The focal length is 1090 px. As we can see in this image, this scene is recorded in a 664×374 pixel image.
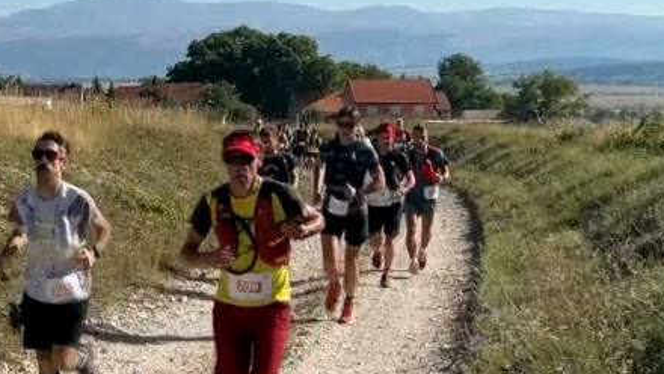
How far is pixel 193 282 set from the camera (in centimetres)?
1323

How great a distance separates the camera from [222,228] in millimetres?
6310

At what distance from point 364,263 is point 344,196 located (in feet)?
14.5

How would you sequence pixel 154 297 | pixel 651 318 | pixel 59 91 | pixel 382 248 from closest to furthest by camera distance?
pixel 651 318 → pixel 154 297 → pixel 382 248 → pixel 59 91

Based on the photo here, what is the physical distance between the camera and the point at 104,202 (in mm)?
16044

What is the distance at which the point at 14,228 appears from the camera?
6944mm

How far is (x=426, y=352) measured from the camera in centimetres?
1000

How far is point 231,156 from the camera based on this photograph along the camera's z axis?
20.3 feet

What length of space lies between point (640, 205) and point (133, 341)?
837 cm

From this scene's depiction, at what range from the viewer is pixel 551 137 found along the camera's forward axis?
38137 mm

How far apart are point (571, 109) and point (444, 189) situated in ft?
117

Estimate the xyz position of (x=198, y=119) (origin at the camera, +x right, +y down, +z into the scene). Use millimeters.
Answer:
(-3750, -1893, 30568)

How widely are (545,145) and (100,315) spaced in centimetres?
2659

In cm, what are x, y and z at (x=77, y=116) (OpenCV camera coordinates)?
(-490, -138, 2070)

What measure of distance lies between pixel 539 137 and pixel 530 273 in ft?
93.8

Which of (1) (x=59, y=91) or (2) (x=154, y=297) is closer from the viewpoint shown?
(2) (x=154, y=297)

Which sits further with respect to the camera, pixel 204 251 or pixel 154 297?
pixel 154 297

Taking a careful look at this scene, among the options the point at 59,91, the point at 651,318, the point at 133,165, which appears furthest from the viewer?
the point at 59,91

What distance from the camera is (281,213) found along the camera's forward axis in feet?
20.5

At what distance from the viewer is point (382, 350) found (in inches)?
395

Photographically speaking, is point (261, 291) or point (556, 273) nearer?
point (261, 291)

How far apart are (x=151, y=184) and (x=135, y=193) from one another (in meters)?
1.56

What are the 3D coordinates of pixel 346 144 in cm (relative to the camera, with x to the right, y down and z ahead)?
(13, -45, 1166)
